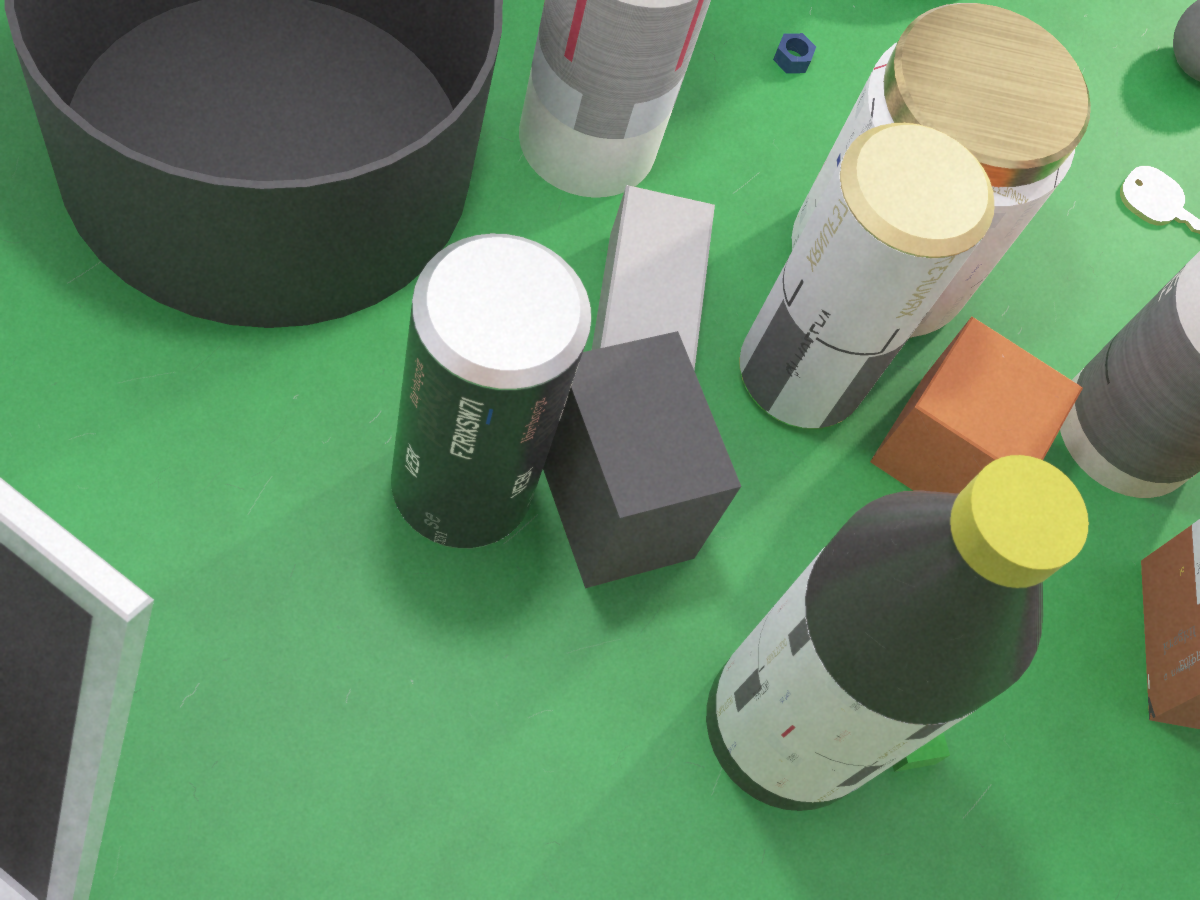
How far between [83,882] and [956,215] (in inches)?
13.26

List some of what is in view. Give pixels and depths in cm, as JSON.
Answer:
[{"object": "nut", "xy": [797, 46], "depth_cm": 66.4}, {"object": "can", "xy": [484, 385], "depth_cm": 41.7}]

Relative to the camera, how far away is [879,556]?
387 millimetres

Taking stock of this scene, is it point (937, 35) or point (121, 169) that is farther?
point (937, 35)

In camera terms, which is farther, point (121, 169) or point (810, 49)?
point (810, 49)

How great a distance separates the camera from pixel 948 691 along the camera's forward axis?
0.389 metres

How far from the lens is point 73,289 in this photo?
0.551m

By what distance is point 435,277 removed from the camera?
1.395ft

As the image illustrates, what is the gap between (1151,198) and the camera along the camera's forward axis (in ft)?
2.176

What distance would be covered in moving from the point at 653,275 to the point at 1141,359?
0.186 m

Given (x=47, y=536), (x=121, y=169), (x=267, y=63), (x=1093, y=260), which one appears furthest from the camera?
(x=1093, y=260)

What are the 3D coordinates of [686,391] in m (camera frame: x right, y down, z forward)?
(0.030, -0.020, 0.501)

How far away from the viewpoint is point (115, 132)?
579 mm

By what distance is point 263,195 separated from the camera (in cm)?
47.7

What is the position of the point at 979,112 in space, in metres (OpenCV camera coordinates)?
(0.133, -0.118, 0.509)

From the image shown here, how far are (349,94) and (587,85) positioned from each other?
0.115 meters

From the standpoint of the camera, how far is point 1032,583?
35.6 cm

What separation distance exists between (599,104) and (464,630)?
207mm
